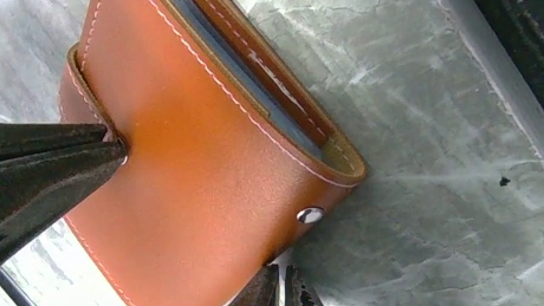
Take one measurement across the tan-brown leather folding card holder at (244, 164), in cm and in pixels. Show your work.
Physical size ≈ 8.0 cm
Edges: (80, 36), (269, 260)
Apparent size = √((269 - 80)² + (260 - 36)²) = 293 px
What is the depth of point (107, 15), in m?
0.129
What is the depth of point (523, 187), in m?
0.104
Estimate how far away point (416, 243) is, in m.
0.124
